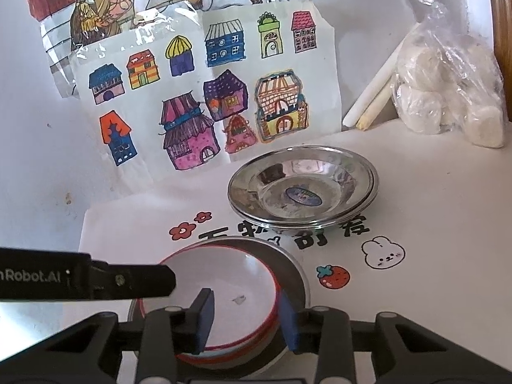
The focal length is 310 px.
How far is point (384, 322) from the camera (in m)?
0.081
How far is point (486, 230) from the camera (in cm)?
24.9
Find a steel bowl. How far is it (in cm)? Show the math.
Pixel: (307, 187)
Opposite edges: (228, 198), (378, 179)
Apparent size = √((378 - 228)² + (198 - 179)²) = 151 px
Real size ≈ 16.3 cm
Distance from the camera = focal length × real size / apparent size = 310 × 16.3 / 151 = 33.5 cm
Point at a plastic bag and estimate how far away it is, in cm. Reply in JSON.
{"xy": [448, 78], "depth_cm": 34.6}
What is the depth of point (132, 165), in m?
0.438
